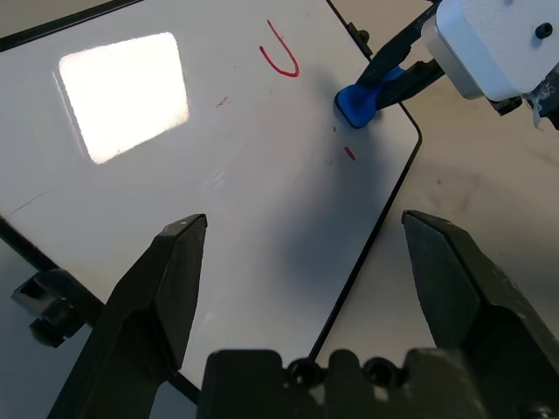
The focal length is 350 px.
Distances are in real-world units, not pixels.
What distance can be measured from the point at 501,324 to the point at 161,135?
15.7cm

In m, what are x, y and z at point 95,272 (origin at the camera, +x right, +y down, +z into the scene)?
(-0.073, 0.024, 0.137)

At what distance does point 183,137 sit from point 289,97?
93 millimetres

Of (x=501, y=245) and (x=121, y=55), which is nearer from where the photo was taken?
(x=121, y=55)

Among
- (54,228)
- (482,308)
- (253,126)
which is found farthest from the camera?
(253,126)

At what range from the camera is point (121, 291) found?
0.078 metres

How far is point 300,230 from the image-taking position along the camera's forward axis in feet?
0.681

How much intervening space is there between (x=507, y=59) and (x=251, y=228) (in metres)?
0.142

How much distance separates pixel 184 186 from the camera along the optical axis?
6.70 inches

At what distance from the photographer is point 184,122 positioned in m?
0.182

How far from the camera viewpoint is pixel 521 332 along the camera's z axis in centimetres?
6.9

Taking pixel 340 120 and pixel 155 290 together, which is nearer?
pixel 155 290

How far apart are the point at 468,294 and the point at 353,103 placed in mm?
214

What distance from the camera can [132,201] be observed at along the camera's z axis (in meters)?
0.153

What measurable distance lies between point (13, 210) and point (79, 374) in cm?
9.3

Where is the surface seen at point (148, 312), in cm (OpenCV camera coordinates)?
(-2.8, 2.2, 7.5)

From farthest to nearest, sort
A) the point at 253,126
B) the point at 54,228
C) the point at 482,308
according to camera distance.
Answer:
the point at 253,126 > the point at 54,228 > the point at 482,308

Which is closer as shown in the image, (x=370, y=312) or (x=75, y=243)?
(x=75, y=243)

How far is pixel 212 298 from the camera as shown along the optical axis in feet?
0.539

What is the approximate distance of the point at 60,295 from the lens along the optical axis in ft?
0.275

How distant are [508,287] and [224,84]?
0.594 feet

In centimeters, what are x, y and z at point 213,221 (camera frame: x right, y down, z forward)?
(-3.3, 0.5, 17.4)

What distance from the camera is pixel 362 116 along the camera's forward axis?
10.63 inches
